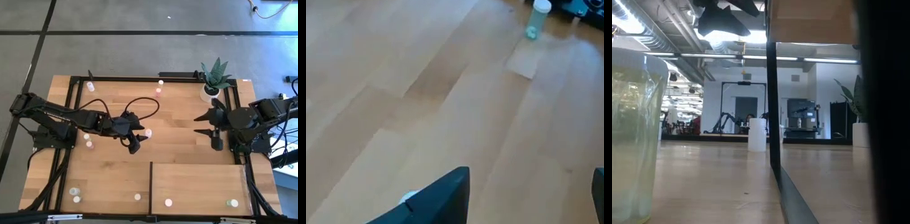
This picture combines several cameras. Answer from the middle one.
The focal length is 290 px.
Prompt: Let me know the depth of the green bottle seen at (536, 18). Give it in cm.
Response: 44.9

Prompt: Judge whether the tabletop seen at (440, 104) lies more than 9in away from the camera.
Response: yes

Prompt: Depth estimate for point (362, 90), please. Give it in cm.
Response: 39.0

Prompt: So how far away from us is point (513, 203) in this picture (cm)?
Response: 31.8

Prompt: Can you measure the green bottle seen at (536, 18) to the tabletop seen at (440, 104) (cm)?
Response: 20.7

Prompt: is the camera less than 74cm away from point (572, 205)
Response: yes

